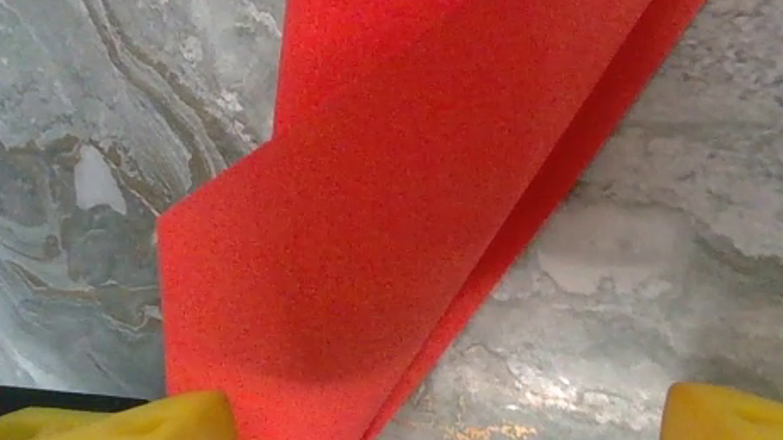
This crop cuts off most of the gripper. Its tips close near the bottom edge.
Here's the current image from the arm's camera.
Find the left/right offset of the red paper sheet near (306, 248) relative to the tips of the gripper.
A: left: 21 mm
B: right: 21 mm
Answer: A
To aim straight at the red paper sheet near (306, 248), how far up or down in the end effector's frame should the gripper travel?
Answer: Up: 18 mm.
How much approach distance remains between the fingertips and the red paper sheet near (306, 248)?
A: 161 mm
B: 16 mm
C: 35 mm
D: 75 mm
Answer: B
